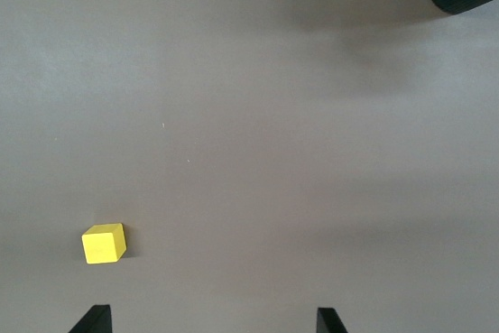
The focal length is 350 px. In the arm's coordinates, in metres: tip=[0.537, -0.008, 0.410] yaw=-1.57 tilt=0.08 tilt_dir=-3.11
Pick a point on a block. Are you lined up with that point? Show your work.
Block: at (104, 243)
Spot straight below the gripper: (230, 176)
Gap right in the image ≈ -0.197 m
Gap up in the image ≈ -0.093 m
Image right, in the arm's axes = (cos(yaw), sin(yaw)) = (cos(-1.57), sin(-1.57)) = (0.001, -1.000)
Image up, in the arm's axes = (-sin(yaw), cos(yaw)) = (1.000, 0.001)
Move = gap right × image right + gap up × image up = -0.197 × (0.001, -1.000) + (-0.093) × (1.000, 0.001) = (-0.093, 0.197) m
New position = tip + move = (0.537, -0.008) + (-0.093, 0.197) = (0.444, 0.189) m
Distance to move = √((-0.093)² + 0.197²) = 0.218 m
Lined up (within 0.02 m)? 0.218 ≥ 0.02, so no
